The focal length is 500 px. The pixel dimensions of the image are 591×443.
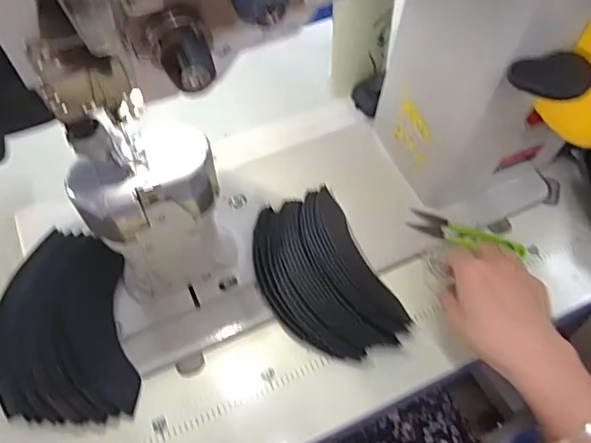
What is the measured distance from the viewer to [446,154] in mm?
474

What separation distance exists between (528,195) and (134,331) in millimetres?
439

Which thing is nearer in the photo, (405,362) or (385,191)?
(405,362)

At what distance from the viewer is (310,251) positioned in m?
0.471

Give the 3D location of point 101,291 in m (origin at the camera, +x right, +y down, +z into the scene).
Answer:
(-0.179, 0.064, 0.459)

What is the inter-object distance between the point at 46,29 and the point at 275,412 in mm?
349

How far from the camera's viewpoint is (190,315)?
0.470m

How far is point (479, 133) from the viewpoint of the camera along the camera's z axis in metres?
0.435

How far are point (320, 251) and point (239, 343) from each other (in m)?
0.114

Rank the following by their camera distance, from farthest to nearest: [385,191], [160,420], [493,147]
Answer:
1. [385,191]
2. [493,147]
3. [160,420]

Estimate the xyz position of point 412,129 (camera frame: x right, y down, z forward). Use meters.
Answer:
(0.118, -0.093, 0.503)

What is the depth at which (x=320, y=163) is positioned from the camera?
551 mm

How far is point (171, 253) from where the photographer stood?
415 millimetres

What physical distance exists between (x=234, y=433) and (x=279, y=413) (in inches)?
1.61

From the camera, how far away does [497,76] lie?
0.378 m

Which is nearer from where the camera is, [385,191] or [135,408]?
[135,408]

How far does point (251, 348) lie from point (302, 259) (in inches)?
3.74

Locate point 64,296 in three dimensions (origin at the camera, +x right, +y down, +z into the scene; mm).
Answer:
(-205, 66, 442)

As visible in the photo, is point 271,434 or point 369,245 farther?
point 369,245

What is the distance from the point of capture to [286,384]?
44.6cm

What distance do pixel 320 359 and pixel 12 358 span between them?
274 mm

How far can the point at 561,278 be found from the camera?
0.515 metres

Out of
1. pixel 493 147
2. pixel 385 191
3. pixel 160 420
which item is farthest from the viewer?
pixel 385 191
